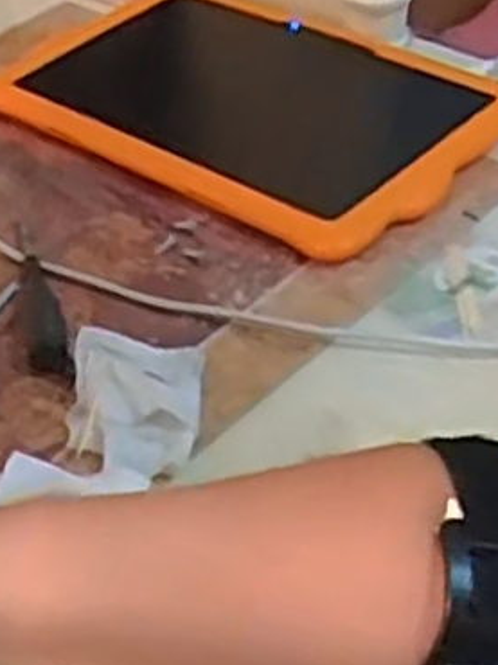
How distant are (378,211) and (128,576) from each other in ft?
1.048

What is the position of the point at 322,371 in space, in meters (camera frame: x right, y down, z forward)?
(0.031, 0.017, 0.505)

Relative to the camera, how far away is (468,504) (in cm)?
33.3

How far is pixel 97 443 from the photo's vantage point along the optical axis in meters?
0.461

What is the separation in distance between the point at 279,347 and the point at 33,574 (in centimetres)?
23.9

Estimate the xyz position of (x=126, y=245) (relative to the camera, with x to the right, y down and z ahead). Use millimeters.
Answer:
(-61, -43, 584)

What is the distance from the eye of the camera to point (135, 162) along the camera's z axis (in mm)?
625

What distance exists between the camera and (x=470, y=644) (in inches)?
12.39

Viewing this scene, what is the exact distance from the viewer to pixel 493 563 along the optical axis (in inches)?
12.46

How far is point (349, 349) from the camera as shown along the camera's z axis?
51.3 centimetres

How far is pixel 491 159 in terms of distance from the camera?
2.058 ft

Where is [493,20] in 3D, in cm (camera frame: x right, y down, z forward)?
(26.4, -33.8, 134.9)

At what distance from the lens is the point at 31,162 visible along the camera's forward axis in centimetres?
63.7

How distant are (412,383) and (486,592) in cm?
20.3

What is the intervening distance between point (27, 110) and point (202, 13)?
152mm

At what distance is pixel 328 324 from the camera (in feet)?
1.724

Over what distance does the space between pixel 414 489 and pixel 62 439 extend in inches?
7.32
